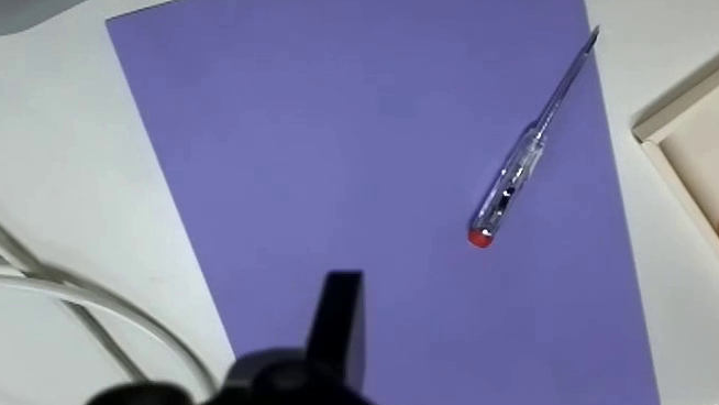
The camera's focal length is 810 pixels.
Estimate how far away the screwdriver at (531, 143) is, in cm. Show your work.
True span ≈ 14.3 cm
Endpoints: (473, 245), (598, 27)
Span in the image = √((598 - 473)² + (245 - 27)²) = 251 px
Depth = focal length × true span / span in the image = 810 × 14.3 / 251 = 46.1 cm
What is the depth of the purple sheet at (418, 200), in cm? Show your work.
True span ≈ 25.8 cm
Endpoints: (197, 257), (611, 152)
Span in the image = √((611 - 197)² + (257 - 152)²) = 427 px
Depth = focal length × true span / span in the image = 810 × 25.8 / 427 = 48.9 cm
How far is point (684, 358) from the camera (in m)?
0.525
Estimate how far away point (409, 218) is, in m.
0.487
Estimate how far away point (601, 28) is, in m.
0.451
